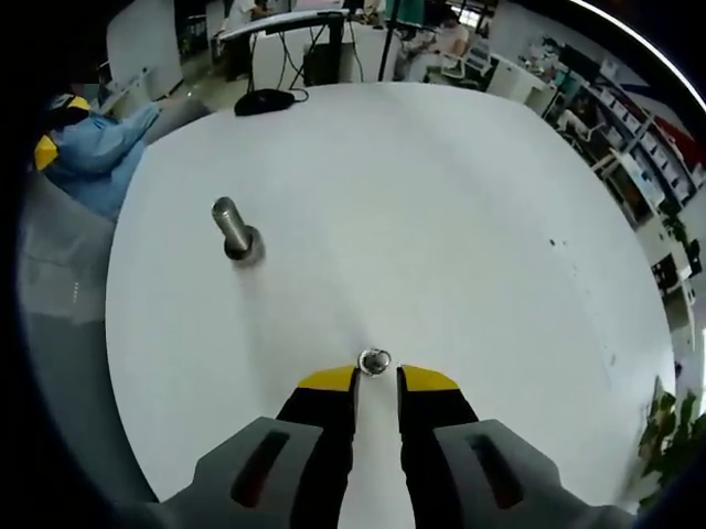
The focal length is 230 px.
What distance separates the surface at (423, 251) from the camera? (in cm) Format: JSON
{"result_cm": 21.9}
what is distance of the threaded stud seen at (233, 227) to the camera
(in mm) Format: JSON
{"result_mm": 152}
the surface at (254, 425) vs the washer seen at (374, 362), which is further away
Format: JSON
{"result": "washer seen at (374, 362)"}
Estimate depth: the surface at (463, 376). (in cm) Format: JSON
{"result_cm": 16.8}
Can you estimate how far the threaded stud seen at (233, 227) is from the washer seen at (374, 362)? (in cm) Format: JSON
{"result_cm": 14.7}
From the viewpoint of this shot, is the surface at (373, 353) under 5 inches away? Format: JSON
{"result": false}
